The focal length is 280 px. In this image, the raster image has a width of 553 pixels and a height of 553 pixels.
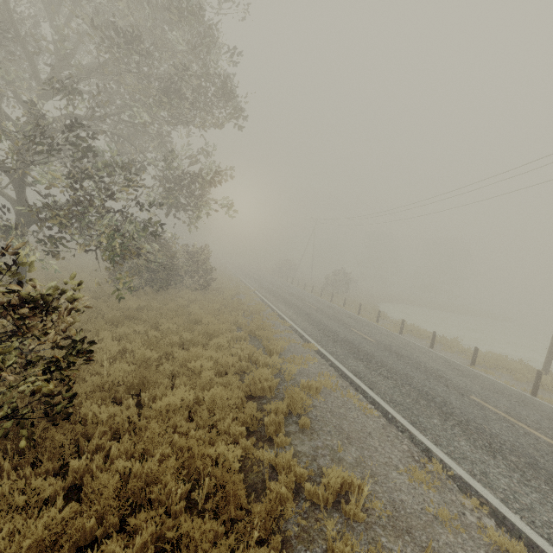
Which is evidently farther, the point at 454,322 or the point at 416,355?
the point at 454,322

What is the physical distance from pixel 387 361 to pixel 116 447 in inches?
379

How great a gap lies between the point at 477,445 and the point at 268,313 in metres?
12.4

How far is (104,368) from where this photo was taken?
6.41 metres

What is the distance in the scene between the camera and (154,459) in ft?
14.6

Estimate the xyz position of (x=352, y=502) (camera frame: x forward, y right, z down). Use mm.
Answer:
(4156, 1149, 3396)

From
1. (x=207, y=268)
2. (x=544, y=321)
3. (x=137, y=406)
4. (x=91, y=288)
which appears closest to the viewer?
(x=137, y=406)

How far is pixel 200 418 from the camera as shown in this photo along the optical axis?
5621mm

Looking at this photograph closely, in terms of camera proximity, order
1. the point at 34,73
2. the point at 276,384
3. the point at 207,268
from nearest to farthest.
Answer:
the point at 276,384 < the point at 34,73 < the point at 207,268

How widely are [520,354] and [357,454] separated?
23239 millimetres

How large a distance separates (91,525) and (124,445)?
118 cm

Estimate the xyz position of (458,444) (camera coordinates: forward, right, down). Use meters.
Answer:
(6.19, 4.07, 3.76)

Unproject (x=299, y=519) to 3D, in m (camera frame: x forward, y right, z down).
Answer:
(3.88, 0.32, 3.41)

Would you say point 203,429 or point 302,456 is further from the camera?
point 203,429

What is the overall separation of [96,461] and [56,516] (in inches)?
40.8

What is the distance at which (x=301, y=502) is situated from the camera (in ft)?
13.9

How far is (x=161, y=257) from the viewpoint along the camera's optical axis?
14.3 m

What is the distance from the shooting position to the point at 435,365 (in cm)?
1168

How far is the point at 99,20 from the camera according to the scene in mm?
9812

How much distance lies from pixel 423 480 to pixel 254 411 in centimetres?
335

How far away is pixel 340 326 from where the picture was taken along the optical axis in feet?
53.0

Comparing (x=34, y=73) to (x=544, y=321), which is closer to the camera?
(x=34, y=73)
